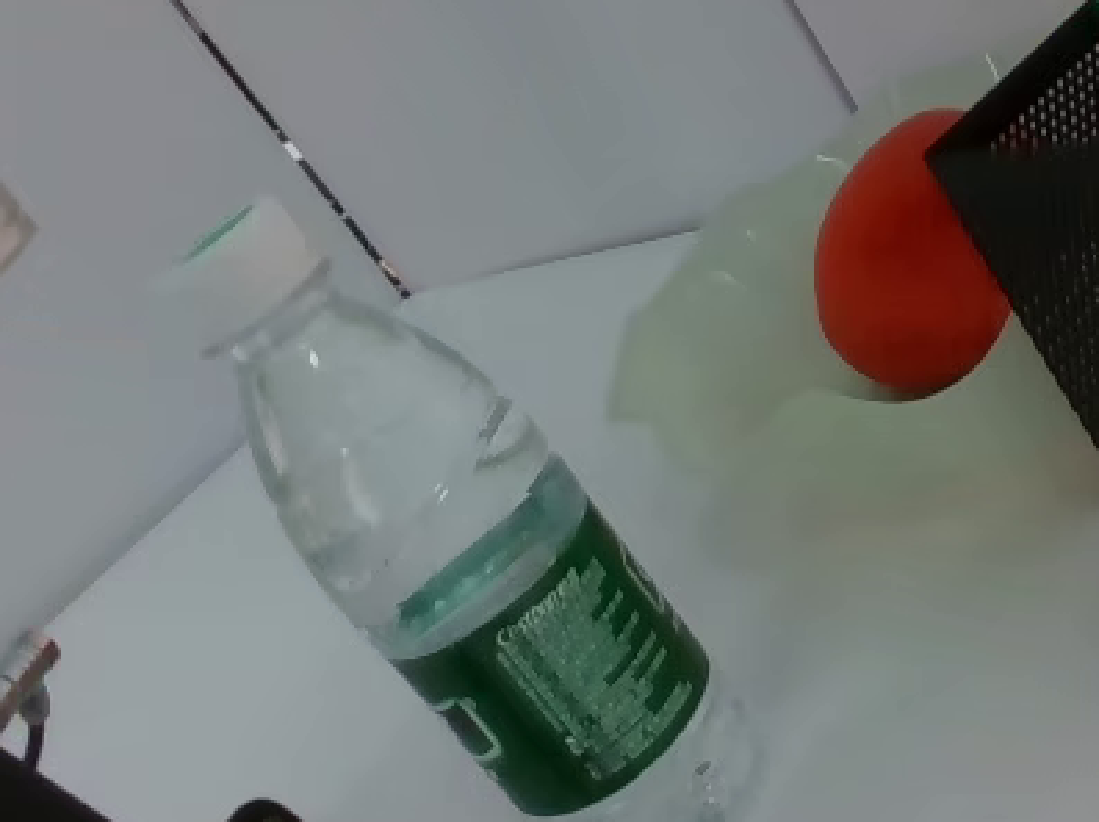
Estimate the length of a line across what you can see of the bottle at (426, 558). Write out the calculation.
Physical span ≈ 6.0 cm
Edge pixels: (351, 624), (553, 451)
Span in pixels = √((553 - 351)² + (624 - 451)²) = 266 px
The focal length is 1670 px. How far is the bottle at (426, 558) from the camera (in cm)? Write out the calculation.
Distance from the camera = focal length × physical span / span in pixels = 1670 × 6.0 / 266 = 37.7 cm
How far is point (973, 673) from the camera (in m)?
0.391
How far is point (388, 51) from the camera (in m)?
0.833
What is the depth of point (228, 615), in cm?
72.3
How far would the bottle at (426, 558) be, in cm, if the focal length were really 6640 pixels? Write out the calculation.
Distance from the camera = focal length × physical span / span in pixels = 6640 × 6.0 / 266 = 149.8 cm
